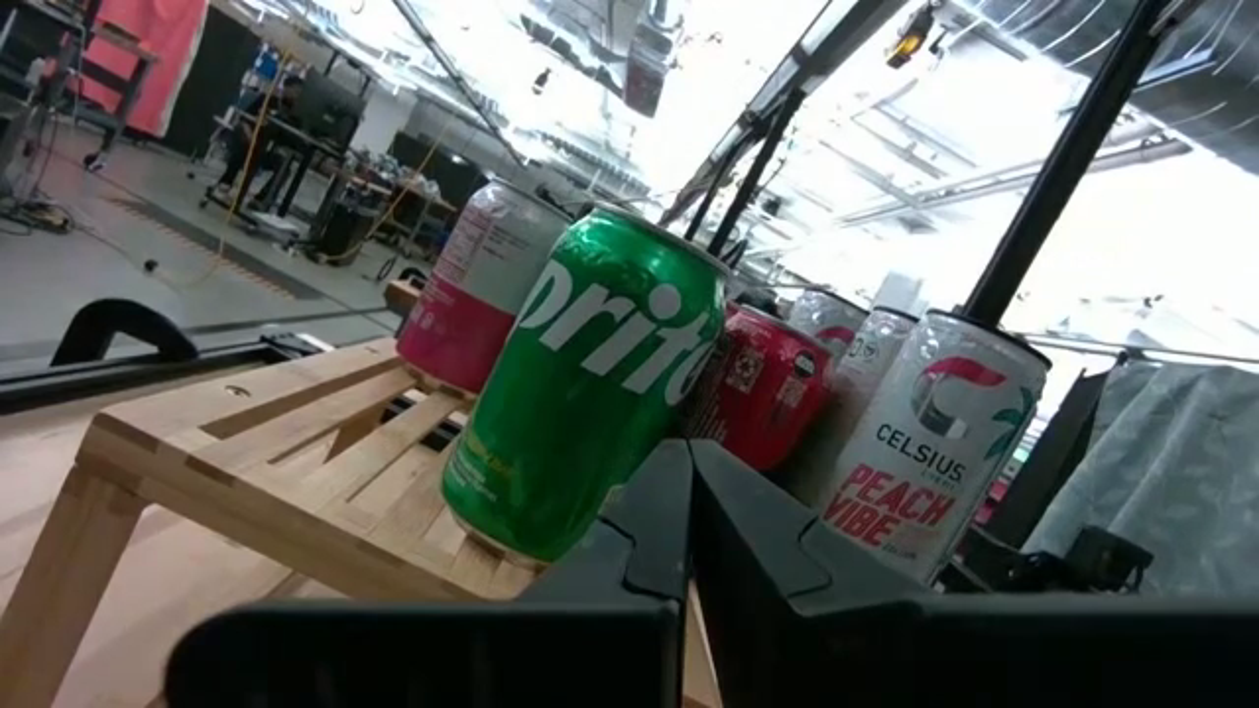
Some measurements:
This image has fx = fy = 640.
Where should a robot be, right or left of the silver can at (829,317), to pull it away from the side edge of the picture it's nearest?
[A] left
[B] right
A
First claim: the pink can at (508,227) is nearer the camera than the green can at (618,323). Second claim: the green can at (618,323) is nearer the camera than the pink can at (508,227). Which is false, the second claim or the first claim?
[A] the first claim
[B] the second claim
A
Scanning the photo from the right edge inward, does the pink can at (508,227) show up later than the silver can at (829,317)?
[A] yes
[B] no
A
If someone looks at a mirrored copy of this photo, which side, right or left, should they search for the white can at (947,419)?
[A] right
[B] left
B
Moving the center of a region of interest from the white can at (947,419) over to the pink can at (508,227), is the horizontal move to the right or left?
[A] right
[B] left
B
